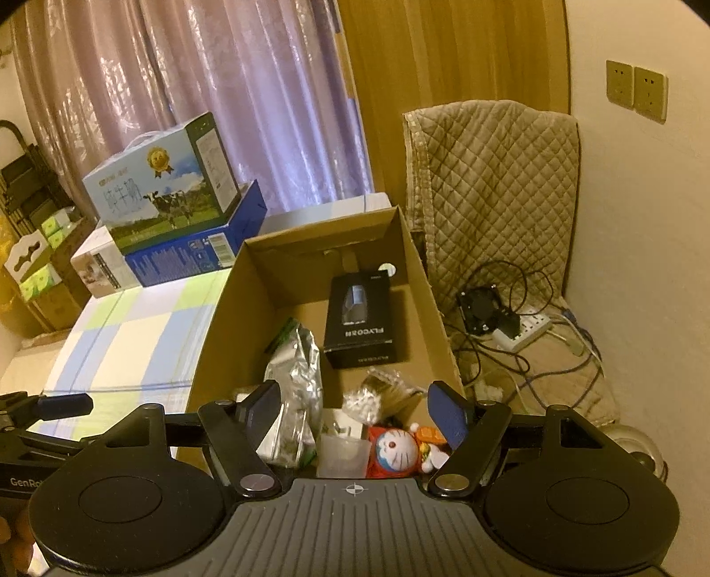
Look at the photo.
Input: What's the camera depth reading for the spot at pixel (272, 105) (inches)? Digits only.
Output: 49.6
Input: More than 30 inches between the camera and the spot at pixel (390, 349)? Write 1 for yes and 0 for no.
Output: 0
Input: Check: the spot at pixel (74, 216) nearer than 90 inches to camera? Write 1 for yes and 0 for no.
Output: 1
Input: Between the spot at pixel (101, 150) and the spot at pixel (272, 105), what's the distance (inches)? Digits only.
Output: 39.7
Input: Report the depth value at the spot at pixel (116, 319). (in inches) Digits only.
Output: 23.2
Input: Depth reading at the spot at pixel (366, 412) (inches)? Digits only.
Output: 11.7
